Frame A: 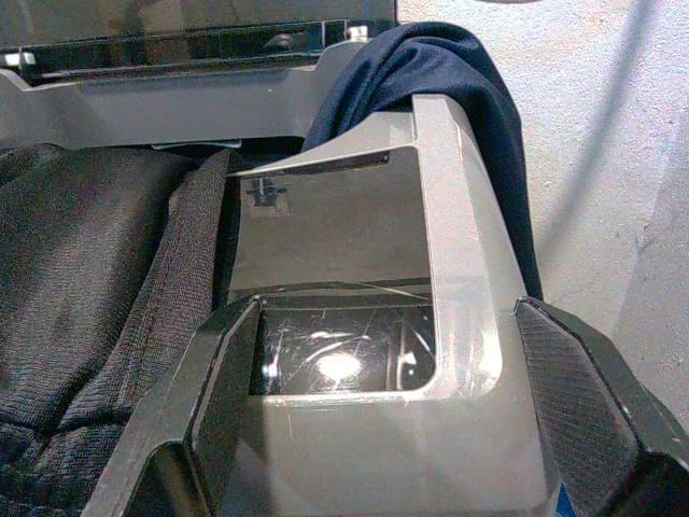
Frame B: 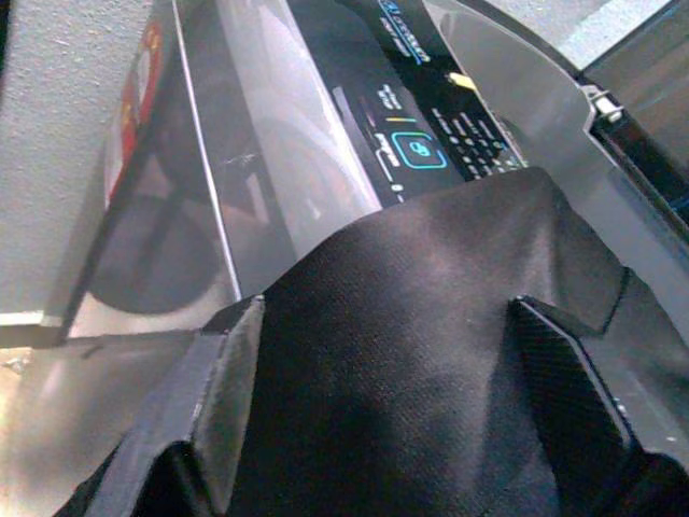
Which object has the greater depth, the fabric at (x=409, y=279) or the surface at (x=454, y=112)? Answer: That's the surface at (x=454, y=112).
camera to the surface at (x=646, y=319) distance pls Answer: I'd say 12.6cm.
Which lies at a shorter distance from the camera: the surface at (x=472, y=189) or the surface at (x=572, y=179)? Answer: That's the surface at (x=472, y=189).
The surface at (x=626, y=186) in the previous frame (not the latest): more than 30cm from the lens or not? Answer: Yes
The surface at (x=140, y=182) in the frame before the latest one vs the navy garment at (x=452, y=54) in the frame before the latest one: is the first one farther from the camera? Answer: No
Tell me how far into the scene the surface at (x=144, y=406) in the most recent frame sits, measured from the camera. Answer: Its depth is about 7.3cm.
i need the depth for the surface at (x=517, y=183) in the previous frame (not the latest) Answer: Its depth is about 22.6cm.
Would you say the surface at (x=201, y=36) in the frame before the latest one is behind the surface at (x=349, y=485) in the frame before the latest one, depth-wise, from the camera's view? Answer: Yes
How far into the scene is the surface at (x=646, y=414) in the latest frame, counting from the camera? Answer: About 6.9cm from the camera.
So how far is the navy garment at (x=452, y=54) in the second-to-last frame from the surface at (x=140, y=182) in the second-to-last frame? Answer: My estimate is 16.0cm.
